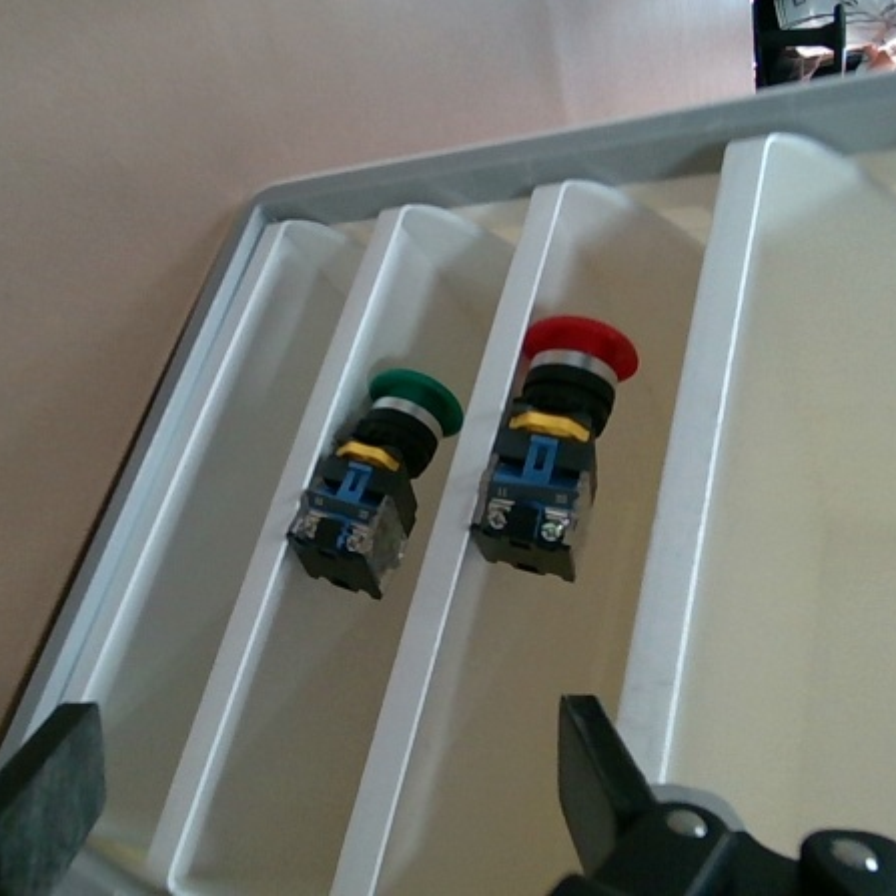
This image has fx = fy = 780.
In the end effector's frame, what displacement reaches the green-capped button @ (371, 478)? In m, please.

Right by 0.01 m; up by 0.04 m; forward by 0.10 m

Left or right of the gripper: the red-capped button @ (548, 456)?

Right

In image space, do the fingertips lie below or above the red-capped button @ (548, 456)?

Below

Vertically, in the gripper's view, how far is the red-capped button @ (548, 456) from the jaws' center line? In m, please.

Up by 0.05 m

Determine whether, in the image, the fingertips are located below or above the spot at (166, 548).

Below

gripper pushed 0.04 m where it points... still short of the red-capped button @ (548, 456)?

Yep

